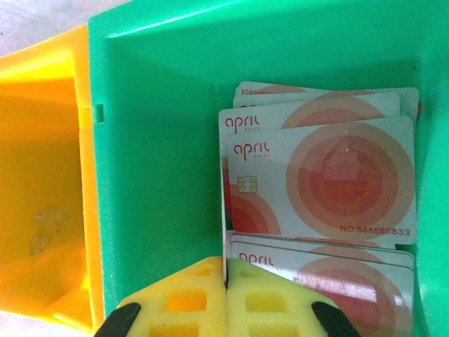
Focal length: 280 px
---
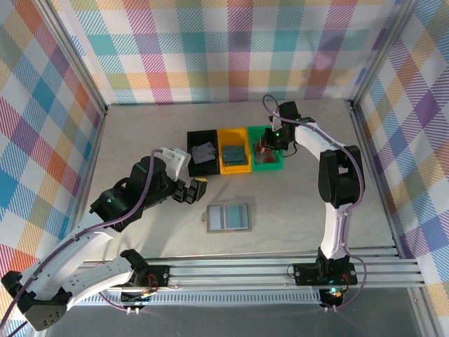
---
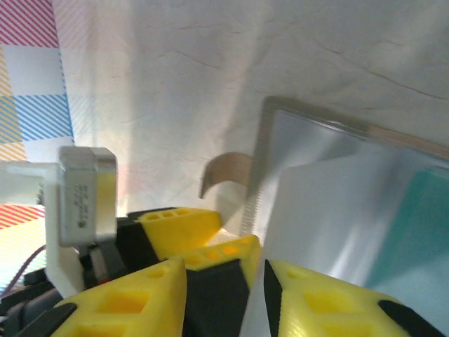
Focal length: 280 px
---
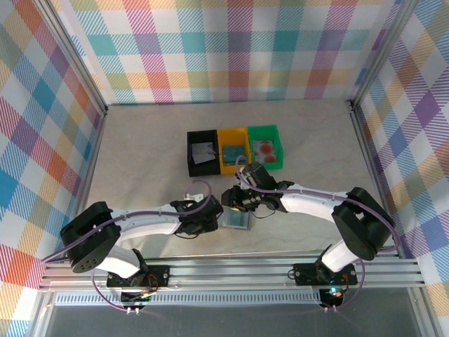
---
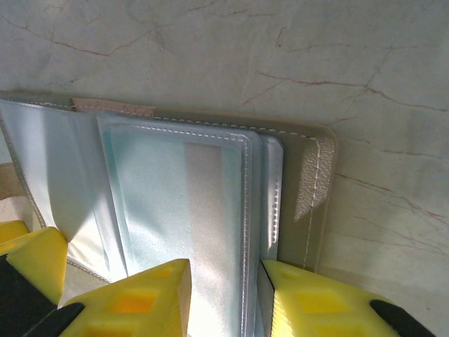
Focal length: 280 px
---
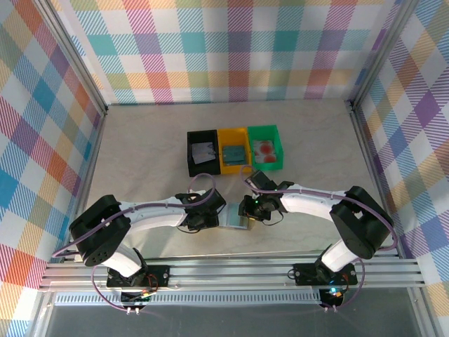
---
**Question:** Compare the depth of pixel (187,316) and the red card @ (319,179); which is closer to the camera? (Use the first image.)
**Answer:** Pixel (187,316)

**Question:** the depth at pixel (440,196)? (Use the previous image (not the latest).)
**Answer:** Approximately 2.7 inches

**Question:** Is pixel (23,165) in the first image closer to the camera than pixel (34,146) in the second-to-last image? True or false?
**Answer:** False

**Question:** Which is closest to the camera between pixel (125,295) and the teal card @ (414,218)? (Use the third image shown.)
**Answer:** Pixel (125,295)

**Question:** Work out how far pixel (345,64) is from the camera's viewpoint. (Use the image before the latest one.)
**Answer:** Approximately 2.6 inches

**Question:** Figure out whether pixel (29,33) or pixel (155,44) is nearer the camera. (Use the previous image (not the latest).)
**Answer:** Pixel (155,44)

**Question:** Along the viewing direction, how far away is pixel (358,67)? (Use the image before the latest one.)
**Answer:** Approximately 2.6 inches

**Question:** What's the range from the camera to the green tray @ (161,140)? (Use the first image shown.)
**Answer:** Approximately 4.7 inches

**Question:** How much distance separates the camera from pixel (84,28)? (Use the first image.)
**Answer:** Approximately 4.0 inches

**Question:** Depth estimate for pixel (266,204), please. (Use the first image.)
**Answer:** Approximately 5.6 inches

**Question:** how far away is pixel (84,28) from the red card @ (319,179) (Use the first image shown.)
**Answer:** Approximately 4.6 inches

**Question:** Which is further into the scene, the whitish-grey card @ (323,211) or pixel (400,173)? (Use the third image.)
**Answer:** The whitish-grey card @ (323,211)

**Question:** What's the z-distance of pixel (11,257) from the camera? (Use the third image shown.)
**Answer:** Approximately 22.9 inches

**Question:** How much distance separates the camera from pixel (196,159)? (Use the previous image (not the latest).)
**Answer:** Approximately 3.4 inches

